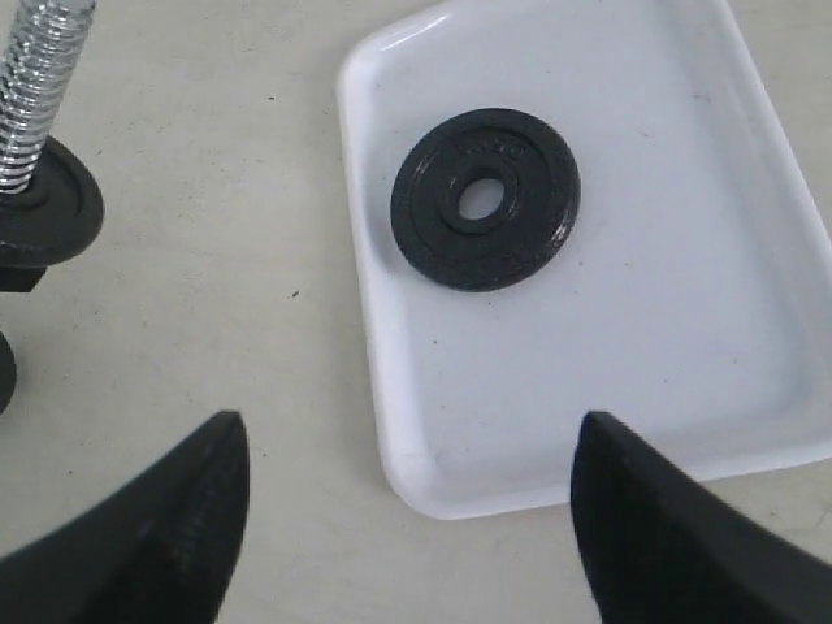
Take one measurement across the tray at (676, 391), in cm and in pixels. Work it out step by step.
True size ≈ 20.4 cm
Opposite edges: (358, 271), (817, 214)
Apparent size = √((817 − 358)² + (271 − 214)²) = 463 px
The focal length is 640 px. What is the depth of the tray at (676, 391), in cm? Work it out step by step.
Distance from the camera = focal length × true size / apparent size = 640 × 20.4 / 463 = 28.2 cm
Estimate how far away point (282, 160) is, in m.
0.38
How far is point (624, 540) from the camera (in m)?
0.10
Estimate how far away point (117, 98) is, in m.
0.45
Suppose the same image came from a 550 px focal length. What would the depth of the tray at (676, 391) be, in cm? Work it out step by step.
Distance from the camera = focal length × true size / apparent size = 550 × 20.4 / 463 = 24.2 cm
